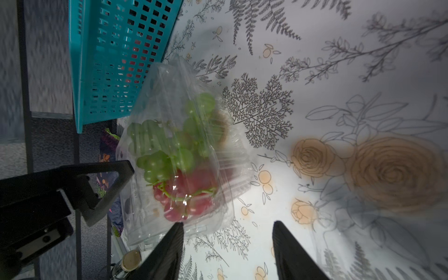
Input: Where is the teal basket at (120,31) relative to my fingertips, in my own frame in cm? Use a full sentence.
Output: Along the gripper's own axes, the teal basket at (120,31) is offset from the fingertips by 13.8 cm left, 11.6 cm up and 17.5 cm forward.
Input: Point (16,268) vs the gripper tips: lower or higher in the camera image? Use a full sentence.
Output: In the camera image, point (16,268) appears lower than the gripper tips.
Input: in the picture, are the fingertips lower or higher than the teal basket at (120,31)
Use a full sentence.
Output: In the picture, the fingertips appear lower than the teal basket at (120,31).
